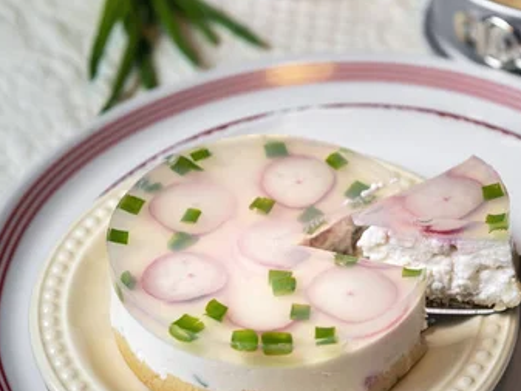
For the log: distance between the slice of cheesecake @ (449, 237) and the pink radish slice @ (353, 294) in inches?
approx. 1.7 inches
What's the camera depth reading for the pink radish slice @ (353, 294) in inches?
approx. 25.1 inches
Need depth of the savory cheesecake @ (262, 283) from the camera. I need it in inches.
approx. 25.2 inches
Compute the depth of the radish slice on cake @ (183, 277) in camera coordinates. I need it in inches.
approx. 25.4 inches
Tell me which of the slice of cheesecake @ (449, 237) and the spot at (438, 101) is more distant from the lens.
the spot at (438, 101)
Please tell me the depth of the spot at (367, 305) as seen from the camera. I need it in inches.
approx. 24.9 inches
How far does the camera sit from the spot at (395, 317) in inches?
approx. 24.7 inches
